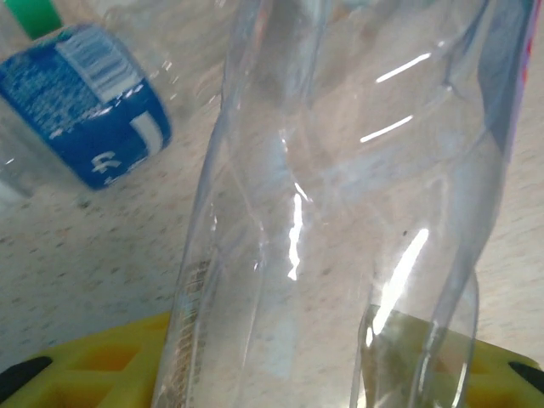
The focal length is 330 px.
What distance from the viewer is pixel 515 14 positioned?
0.942 ft

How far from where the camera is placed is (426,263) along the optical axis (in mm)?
206

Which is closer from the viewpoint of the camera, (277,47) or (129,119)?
(129,119)

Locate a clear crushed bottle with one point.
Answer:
[340,213]

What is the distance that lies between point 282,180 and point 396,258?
84 millimetres

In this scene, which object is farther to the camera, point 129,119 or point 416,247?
point 416,247

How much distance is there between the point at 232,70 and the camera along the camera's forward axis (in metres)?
0.21

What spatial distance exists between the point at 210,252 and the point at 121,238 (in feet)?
0.15

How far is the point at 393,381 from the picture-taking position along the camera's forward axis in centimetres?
6.1

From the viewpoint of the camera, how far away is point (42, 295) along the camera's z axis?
15.6 cm

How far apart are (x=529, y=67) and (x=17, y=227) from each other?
376 millimetres

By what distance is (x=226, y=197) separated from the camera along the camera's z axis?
18.7 cm

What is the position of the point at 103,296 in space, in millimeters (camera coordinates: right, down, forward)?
(-83, 46, 161)

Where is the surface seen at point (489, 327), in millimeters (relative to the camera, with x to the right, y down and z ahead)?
(131, 75, 197)

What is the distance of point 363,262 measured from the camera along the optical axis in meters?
0.19

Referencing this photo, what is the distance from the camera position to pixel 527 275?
0.21m

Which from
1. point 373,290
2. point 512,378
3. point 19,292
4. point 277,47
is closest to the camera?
point 512,378

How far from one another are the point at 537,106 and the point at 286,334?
265 millimetres
